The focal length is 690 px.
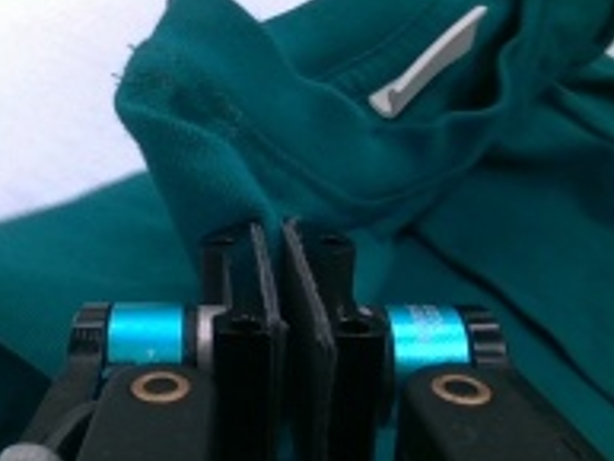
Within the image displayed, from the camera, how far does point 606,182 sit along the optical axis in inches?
10.49

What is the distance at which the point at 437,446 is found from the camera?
2.64 inches

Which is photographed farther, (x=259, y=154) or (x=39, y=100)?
(x=39, y=100)

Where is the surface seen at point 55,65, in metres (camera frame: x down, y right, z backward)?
(-0.072, -0.110, -0.294)

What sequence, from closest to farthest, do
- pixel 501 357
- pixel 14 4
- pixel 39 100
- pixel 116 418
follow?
1. pixel 116 418
2. pixel 501 357
3. pixel 39 100
4. pixel 14 4

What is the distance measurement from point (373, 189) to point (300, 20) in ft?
0.14

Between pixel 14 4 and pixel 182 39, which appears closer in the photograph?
pixel 182 39

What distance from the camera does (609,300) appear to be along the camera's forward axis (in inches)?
9.02

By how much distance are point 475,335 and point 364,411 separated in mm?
17

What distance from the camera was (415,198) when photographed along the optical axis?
0.19 metres

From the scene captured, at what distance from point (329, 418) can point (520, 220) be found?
0.595ft

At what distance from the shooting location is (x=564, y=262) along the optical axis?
0.24m

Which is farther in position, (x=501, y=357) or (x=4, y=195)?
(x=4, y=195)

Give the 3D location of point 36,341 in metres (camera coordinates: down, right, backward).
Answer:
(0.025, -0.061, -0.148)

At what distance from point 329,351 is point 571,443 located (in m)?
0.03

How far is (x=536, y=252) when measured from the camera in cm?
24.0

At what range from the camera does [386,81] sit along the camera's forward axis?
0.569 ft

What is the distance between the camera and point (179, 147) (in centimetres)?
12.0

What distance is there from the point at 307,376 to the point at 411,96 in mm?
104

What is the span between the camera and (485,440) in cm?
6.7

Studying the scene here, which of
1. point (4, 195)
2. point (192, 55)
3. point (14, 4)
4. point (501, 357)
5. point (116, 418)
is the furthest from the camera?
point (14, 4)

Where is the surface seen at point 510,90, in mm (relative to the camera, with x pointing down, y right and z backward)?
(-36, 52, -192)

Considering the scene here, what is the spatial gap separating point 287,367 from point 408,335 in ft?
0.06
